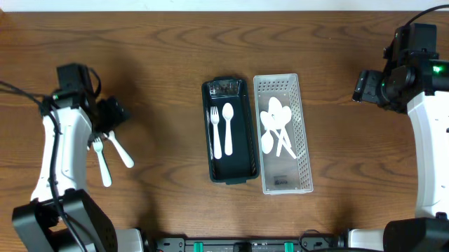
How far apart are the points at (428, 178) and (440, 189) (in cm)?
2.6
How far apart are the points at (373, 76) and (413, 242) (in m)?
0.349
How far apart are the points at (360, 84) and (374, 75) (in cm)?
3.4
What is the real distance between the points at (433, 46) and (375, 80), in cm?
13.7
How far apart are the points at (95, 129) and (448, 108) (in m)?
0.641
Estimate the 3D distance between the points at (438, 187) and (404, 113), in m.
0.283
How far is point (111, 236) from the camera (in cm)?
48.2
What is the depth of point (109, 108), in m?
0.747
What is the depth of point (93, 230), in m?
0.425
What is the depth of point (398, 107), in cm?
64.1
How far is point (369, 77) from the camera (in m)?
0.650
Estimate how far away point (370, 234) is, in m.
0.592
